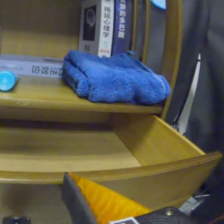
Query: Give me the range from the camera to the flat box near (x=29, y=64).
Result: 41.9 cm
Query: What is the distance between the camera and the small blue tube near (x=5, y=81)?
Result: 27.1 cm
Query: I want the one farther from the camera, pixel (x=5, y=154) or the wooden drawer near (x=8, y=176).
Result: Pixel (x=5, y=154)
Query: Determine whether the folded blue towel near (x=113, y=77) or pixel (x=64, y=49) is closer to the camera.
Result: The folded blue towel near (x=113, y=77)
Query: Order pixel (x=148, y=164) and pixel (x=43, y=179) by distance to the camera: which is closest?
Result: Pixel (x=43, y=179)
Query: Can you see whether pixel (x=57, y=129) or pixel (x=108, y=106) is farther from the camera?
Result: Pixel (x=57, y=129)
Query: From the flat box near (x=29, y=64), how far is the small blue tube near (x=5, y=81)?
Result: 16.6 cm
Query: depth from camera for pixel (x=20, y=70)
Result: 41.5 cm
